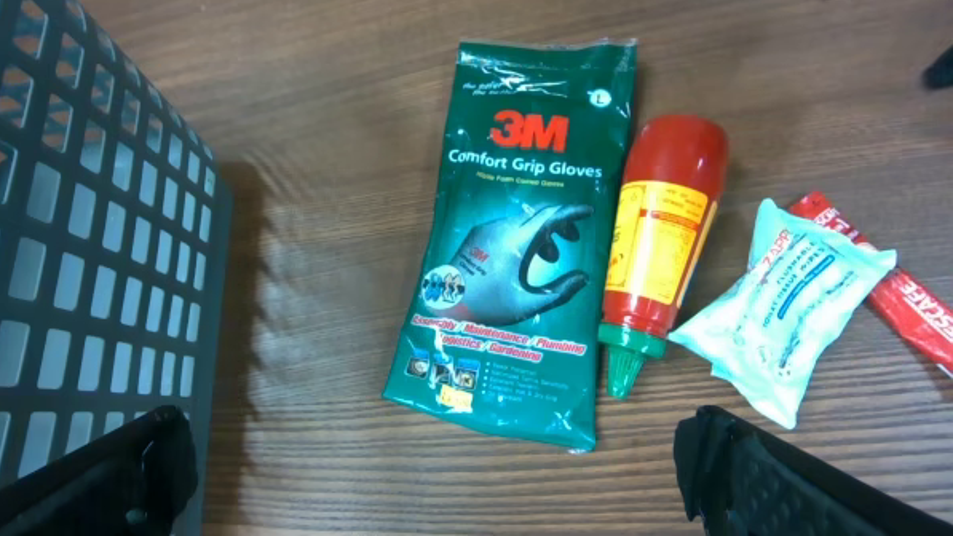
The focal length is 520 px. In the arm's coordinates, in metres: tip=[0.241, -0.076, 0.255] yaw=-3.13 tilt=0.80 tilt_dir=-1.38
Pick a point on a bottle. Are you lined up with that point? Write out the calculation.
Bottle: at (674, 174)
Going straight down, the gripper lands at: (512, 430)
Offset right in the picture: about 0.104 m
Offset up in the picture: about 0.147 m
Picture right, in the arm's axes = (cos(yaw), sin(yaw)) = (cos(-3.13), sin(-3.13)) = (-1.000, -0.012)
Picture up, in the arm's axes = (-sin(yaw), cos(yaw)) = (0.012, -1.000)
Move = offset right * picture right + offset up * picture up = 0.104 * (-1.000, -0.012) + 0.147 * (0.012, -1.000) = (-0.102, -0.148) m
Goal = tip + move = (0.241, -0.076) + (-0.102, -0.148) = (0.139, -0.224) m
Distance to move = sqrt((-0.102)^2 + (-0.148)^2) = 0.180 m
Lined up (within 0.02 m)? 0.180 >= 0.02, so no
